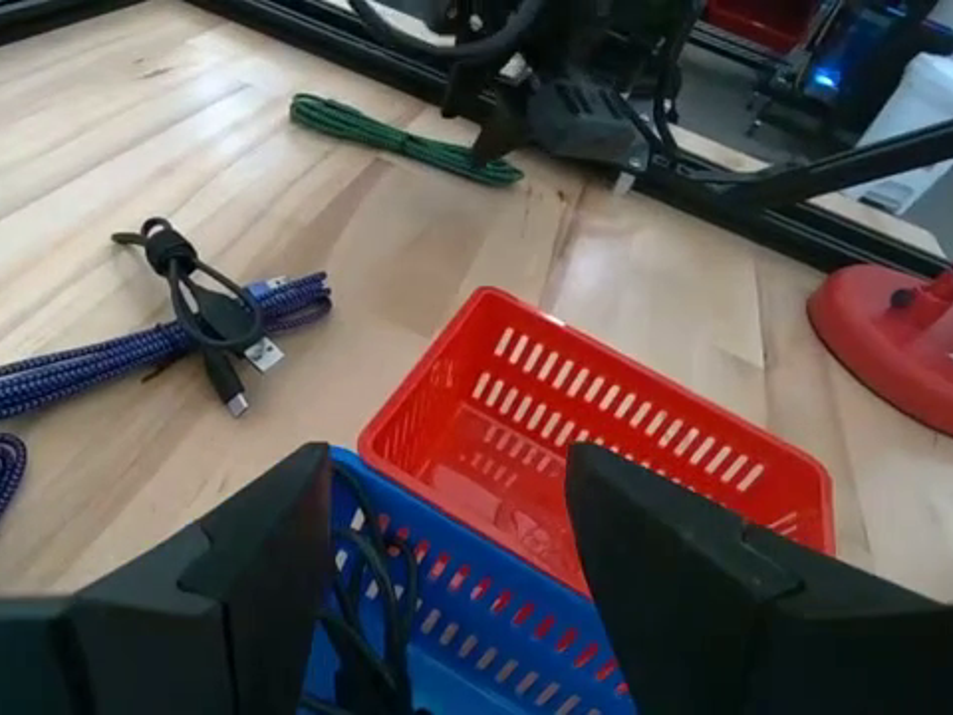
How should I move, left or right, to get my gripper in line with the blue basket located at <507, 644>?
right

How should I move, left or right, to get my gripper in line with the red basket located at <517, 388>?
right

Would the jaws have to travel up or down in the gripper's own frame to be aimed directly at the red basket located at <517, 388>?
down

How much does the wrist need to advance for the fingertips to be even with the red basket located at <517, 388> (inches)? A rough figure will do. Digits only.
6

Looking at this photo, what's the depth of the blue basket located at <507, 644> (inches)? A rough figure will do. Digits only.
8

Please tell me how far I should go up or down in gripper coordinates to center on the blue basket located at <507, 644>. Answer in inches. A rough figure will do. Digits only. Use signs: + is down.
4

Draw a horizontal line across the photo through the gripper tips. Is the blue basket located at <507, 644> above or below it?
below

